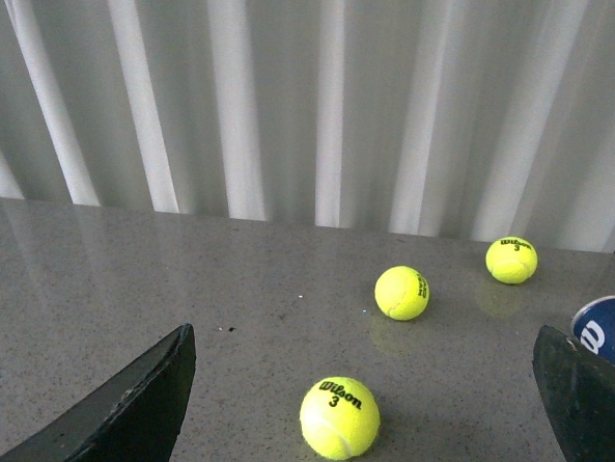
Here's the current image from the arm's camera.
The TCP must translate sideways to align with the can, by 27.4 cm right.
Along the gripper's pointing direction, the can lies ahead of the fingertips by 23.7 cm.
